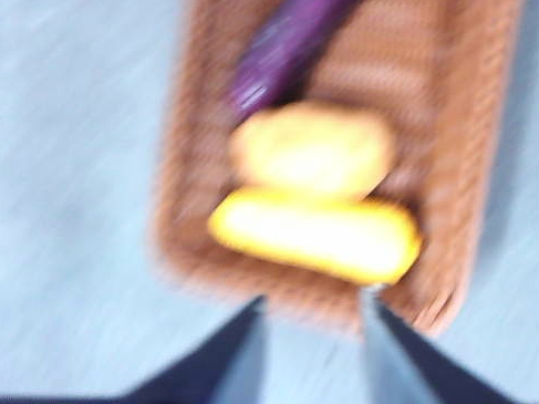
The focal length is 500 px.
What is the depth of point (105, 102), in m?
0.402
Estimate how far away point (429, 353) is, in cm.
8.8
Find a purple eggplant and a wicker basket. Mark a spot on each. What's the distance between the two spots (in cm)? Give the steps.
Purple eggplant: pixel (296, 32), depth ≈ 30.7 cm
Wicker basket: pixel (421, 54), depth ≈ 33.5 cm
Gap in the image plane ≈ 8.2 cm
Depth gap = 33.5 − 30.7 = 2.8 cm
Total distance = √(gap in the image plane² + depth gap²) = √(8.2² + 2.8²) = 8.7 cm
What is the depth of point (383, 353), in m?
0.095
